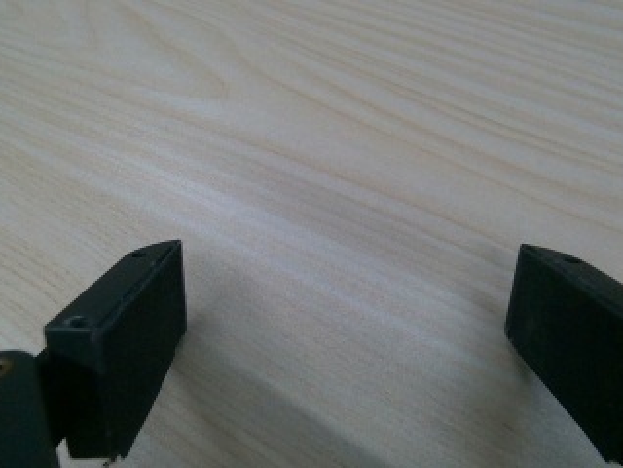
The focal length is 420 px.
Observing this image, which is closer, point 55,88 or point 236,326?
point 236,326

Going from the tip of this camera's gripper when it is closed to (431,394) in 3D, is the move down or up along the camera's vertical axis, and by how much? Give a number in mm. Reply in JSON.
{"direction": "down", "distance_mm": 30}

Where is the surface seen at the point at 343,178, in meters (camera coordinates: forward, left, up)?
(0.126, -0.009, 0.016)

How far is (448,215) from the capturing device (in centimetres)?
12.0

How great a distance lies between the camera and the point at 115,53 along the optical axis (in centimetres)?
15.1

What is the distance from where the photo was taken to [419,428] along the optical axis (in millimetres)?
93

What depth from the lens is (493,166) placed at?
0.128 metres

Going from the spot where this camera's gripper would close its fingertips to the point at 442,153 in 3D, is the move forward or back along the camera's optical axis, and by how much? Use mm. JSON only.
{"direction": "forward", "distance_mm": 18}

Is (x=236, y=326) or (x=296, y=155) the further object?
(x=296, y=155)

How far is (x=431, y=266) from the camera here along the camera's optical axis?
0.368 ft

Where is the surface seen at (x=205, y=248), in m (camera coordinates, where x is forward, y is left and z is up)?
(0.113, 0.029, -0.004)

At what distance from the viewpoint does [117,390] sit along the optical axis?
0.063m

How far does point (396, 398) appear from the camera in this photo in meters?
0.096

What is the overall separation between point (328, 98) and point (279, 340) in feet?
0.269

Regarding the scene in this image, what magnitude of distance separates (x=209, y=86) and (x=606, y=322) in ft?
0.422

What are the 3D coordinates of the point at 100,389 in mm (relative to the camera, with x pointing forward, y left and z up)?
(60, 30, -22)

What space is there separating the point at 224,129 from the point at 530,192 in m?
0.094

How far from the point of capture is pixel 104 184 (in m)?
0.123

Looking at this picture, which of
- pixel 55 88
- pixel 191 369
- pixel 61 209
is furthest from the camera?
pixel 55 88

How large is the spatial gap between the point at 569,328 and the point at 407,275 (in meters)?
0.043

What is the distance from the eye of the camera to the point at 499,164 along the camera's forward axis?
12.9cm

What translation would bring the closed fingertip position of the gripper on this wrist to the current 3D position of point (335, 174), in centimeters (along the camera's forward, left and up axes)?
(1.3, 0.0, 2.4)

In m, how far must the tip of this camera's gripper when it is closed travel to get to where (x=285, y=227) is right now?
0.017

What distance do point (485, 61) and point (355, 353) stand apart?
4.55 inches

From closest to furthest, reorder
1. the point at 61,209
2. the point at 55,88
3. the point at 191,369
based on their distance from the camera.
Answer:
the point at 191,369 < the point at 61,209 < the point at 55,88

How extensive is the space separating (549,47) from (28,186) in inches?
7.17

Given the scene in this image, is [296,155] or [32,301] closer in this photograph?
[32,301]
